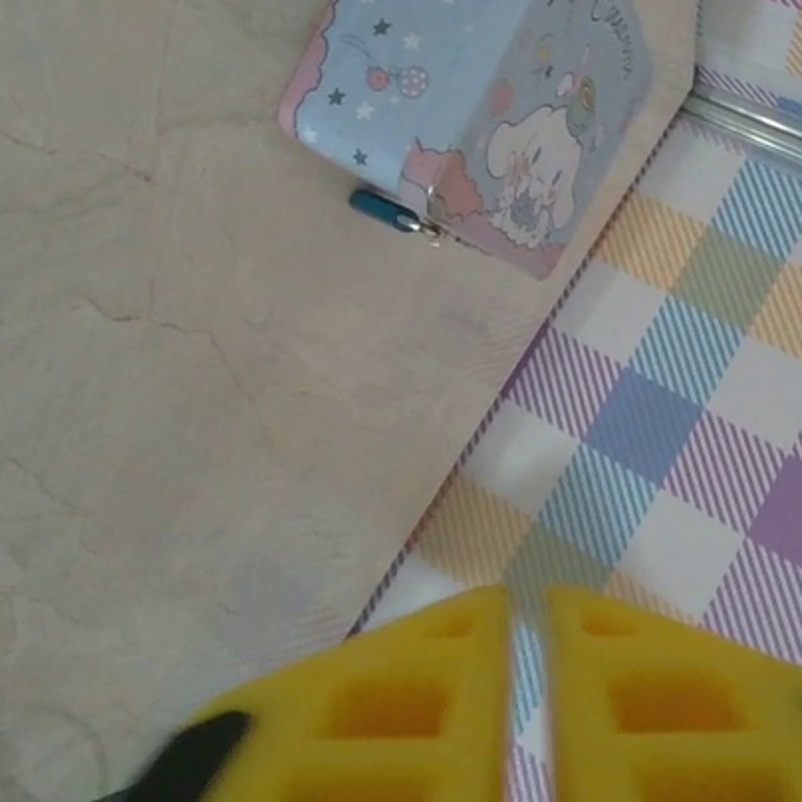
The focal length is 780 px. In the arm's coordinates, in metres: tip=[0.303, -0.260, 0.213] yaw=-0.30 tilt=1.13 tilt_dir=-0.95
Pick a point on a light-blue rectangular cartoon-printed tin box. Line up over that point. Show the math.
Light-blue rectangular cartoon-printed tin box: at (473, 78)
Going straight down, the gripper lands: left of the picture
Offset right in the picture ≈ 0.160 m
Offset up in the picture ≈ -0.089 m
Picture right, in the arm's axes = (cos(yaw), sin(yaw)) = (cos(-0.30), sin(-0.30)) = (0.955, -0.296)
Picture up, in the arm's axes = (-sin(yaw), cos(yaw)) = (0.296, 0.955)
Move = offset right × picture right + offset up × picture up = 0.160 × (0.955, -0.296) + (-0.089) × (0.296, 0.955) = (0.126, -0.132) m
Goal = tip + move = (0.303, -0.260) + (0.126, -0.132) = (0.429, -0.392) m
Length of the move = √(0.126² + (-0.132)²) = 0.182 m
Lined up before the move (within 0.02 m)? 0.182 ≥ 0.02, so no
